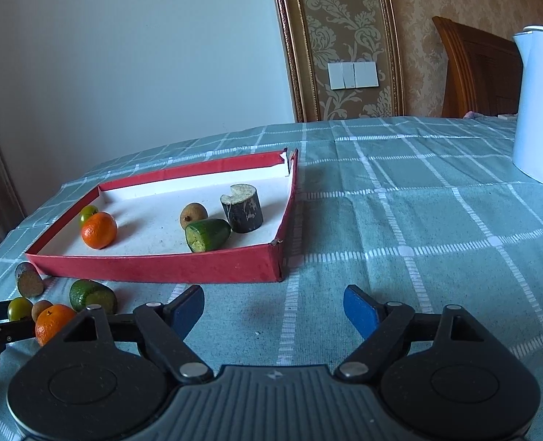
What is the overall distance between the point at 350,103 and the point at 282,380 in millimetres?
911

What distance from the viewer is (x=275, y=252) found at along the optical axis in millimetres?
182

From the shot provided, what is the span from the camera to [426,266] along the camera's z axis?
178 mm

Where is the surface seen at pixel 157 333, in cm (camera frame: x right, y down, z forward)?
(-3.4, 3.3, 7.1)

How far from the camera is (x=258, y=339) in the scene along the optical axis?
152mm

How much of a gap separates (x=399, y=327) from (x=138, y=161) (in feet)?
2.217

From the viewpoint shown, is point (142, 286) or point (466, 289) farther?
point (142, 286)

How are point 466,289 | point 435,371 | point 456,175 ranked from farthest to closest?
point 456,175
point 466,289
point 435,371

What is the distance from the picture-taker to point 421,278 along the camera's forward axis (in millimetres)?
168

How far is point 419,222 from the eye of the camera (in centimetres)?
22.4

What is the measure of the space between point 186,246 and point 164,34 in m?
0.818

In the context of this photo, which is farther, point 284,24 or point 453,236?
point 284,24

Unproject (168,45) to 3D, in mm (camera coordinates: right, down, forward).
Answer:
(-340, -574, 715)

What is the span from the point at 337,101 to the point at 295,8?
33.7cm

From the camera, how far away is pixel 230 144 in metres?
0.556

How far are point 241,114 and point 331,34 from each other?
40.7 centimetres

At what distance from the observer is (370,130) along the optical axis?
48.9 cm

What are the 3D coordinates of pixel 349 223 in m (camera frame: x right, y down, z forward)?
(0.071, 0.003, 0.241)

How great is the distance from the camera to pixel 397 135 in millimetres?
445

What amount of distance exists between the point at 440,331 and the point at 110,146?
1.055 m

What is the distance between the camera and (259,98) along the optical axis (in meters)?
0.853

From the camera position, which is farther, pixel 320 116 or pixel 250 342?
pixel 320 116

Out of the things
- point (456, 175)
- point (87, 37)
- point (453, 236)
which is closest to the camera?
point (453, 236)
